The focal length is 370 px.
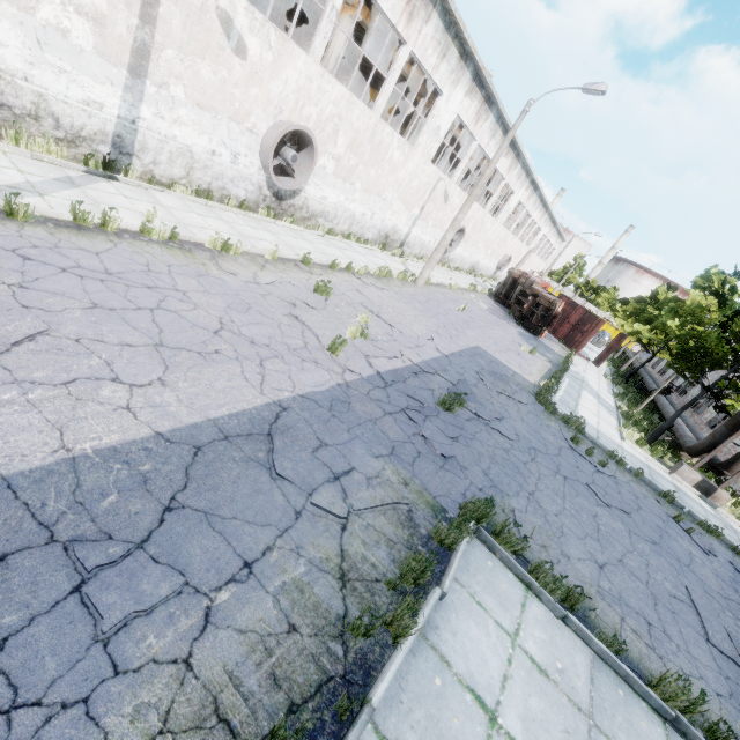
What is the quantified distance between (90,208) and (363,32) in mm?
25250

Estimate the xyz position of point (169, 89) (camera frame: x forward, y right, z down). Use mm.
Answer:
(10031, -5439, -7602)

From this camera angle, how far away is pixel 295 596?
3.57 meters

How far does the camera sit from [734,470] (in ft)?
45.2

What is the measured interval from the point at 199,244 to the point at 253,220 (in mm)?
4921

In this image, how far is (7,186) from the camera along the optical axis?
273 inches

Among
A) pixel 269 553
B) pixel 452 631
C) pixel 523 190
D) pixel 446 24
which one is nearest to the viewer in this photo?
pixel 269 553

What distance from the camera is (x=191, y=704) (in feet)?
8.58

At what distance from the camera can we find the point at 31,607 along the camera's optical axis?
2607 mm

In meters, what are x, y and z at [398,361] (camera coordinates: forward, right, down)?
(9.42, 0.72, -0.22)

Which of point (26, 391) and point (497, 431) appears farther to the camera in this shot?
point (497, 431)

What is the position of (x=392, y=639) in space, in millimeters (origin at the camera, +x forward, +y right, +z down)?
(3688, 225, 2691)

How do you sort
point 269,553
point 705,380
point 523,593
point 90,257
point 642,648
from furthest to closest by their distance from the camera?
point 705,380, point 90,257, point 642,648, point 523,593, point 269,553

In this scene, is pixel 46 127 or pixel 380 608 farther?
pixel 46 127

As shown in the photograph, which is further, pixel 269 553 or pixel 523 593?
pixel 523 593

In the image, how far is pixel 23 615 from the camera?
2555 millimetres

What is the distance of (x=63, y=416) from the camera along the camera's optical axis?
12.6 feet

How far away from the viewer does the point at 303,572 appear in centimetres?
380

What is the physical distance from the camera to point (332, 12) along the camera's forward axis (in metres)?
11.8

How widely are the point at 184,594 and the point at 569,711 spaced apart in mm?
4267

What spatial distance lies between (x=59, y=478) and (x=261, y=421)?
2.32 metres

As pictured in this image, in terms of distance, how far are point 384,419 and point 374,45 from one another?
1145 inches

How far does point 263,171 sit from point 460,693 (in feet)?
50.2
